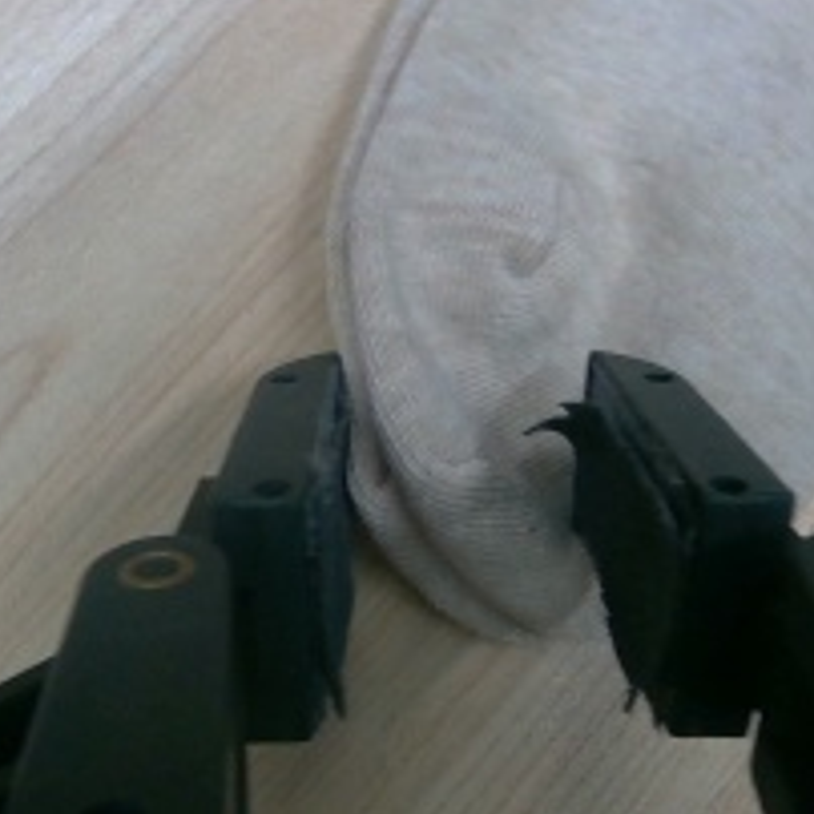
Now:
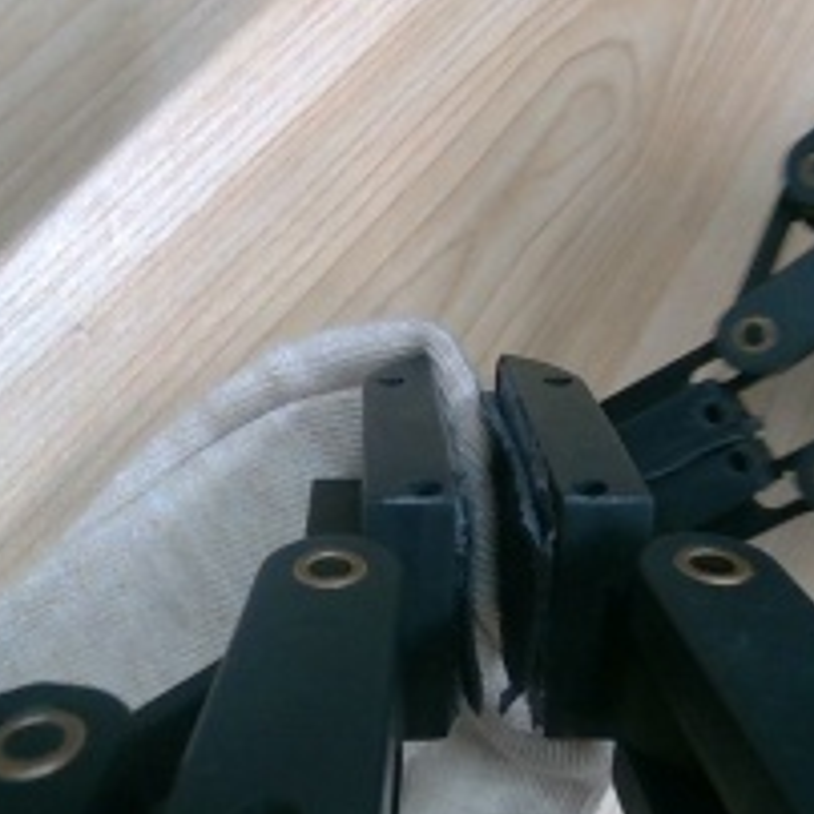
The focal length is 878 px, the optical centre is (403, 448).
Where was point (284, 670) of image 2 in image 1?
on the gripper
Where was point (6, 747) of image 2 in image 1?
on the gripper
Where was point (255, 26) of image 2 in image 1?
out of view
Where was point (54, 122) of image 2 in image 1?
out of view
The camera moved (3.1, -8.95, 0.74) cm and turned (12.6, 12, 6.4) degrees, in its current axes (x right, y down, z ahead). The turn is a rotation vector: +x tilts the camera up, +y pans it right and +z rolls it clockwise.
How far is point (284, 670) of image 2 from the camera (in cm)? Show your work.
Same point in image 1: it moves with the camera, so can't triangulate
Depth: about 6.1 cm
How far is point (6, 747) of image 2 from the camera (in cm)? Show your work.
Same point in image 1: it moves with the camera, so can't triangulate
Depth: about 5.8 cm
